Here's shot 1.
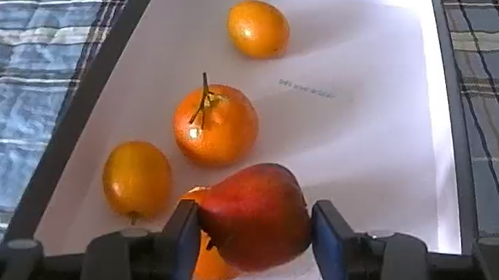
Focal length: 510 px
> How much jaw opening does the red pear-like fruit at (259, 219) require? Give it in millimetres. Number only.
27
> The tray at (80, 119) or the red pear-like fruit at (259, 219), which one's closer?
red pear-like fruit
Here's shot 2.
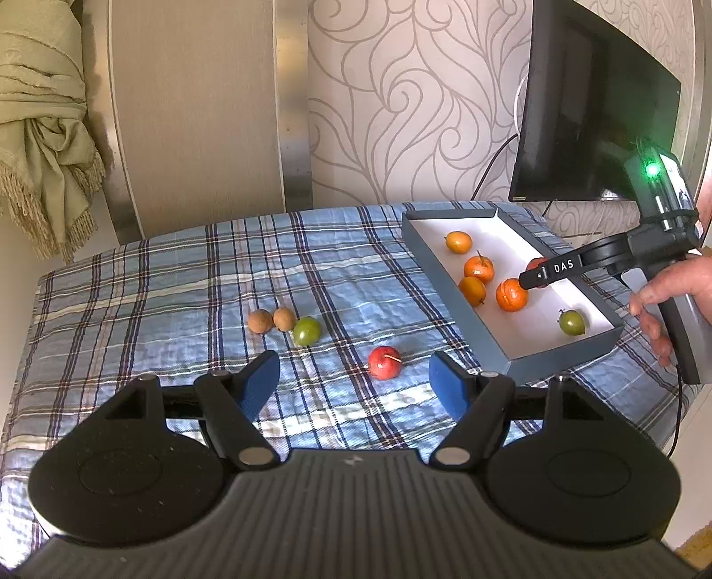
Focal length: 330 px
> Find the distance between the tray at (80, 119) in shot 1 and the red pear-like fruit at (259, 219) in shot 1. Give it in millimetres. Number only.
134
